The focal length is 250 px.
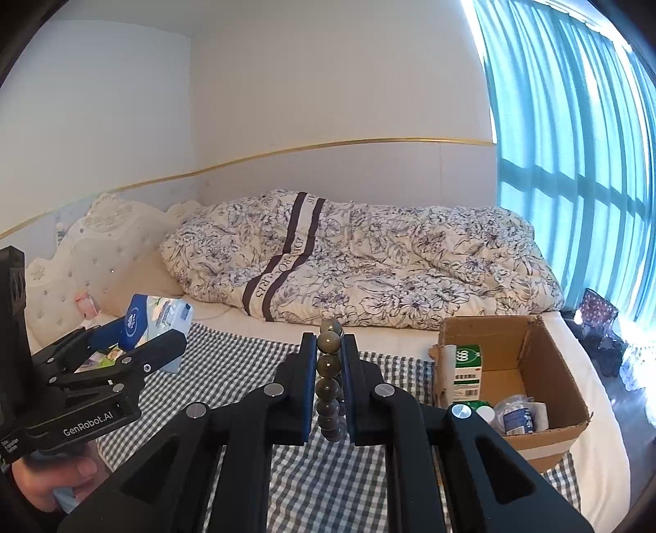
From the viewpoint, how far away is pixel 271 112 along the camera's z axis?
133.7cm

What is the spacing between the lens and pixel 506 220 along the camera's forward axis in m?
0.775

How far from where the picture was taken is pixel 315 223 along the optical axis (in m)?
1.117

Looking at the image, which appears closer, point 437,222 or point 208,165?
point 437,222

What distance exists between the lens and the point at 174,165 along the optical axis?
59.14 inches

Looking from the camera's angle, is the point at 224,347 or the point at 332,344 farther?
the point at 224,347

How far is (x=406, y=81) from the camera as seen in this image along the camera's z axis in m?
1.027

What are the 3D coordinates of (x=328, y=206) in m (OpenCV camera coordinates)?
(0.005, -0.331, 1.180)

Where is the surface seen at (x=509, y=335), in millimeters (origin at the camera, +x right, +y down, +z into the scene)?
(372, 122, 410)

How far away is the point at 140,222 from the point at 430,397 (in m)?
1.645

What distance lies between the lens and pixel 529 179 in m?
1.041

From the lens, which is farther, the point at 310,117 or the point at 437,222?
the point at 310,117

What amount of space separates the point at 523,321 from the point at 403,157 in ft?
3.588

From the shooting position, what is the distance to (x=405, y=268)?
0.865 m

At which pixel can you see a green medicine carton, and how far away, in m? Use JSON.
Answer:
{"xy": [468, 371], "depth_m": 0.369}

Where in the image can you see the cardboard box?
[550,361]

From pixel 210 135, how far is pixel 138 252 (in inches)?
39.31

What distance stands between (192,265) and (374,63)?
4.660 ft

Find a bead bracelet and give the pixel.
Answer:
(329, 379)

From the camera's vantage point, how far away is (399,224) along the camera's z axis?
3.175 ft
